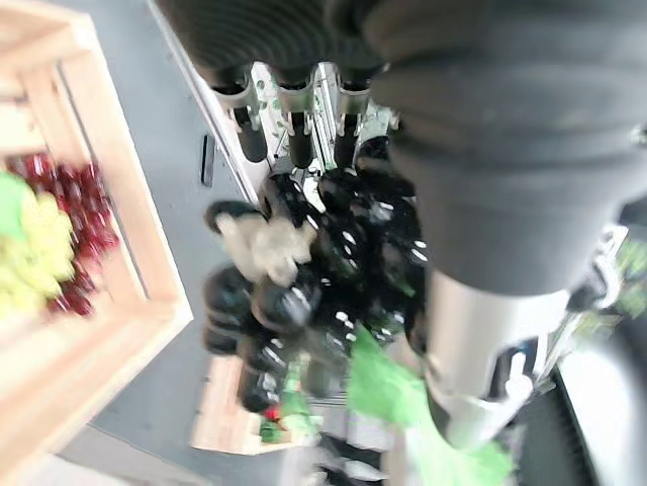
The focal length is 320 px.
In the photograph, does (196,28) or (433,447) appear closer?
(196,28)

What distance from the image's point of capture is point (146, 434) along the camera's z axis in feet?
1.718

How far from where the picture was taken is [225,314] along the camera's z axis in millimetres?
116

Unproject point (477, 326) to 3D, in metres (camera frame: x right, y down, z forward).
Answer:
(0.029, 0.013, 0.062)

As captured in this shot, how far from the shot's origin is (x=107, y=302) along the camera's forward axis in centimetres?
45.5

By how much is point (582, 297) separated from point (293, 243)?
0.096m

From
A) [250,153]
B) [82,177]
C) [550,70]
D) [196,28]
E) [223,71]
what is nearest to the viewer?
[550,70]

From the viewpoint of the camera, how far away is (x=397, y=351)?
108 millimetres

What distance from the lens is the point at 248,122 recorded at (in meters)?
0.132

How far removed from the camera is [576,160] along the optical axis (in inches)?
1.72

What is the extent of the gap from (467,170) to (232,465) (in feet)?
2.883

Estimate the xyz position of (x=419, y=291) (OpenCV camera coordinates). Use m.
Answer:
(0.028, 0.009, 0.098)

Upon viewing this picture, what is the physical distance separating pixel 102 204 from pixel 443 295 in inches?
18.82

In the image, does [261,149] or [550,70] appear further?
[261,149]

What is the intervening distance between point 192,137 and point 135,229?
377 mm

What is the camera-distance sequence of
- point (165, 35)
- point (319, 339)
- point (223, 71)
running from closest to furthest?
point (223, 71) → point (319, 339) → point (165, 35)

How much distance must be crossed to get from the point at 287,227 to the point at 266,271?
0.020 metres

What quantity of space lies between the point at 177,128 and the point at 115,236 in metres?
0.350

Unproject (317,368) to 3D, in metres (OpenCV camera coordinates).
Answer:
(-0.005, 0.041, 0.121)

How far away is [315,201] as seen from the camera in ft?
0.470

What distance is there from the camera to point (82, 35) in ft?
1.174

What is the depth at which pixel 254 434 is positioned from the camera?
0.662 metres

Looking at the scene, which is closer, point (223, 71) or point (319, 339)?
point (223, 71)
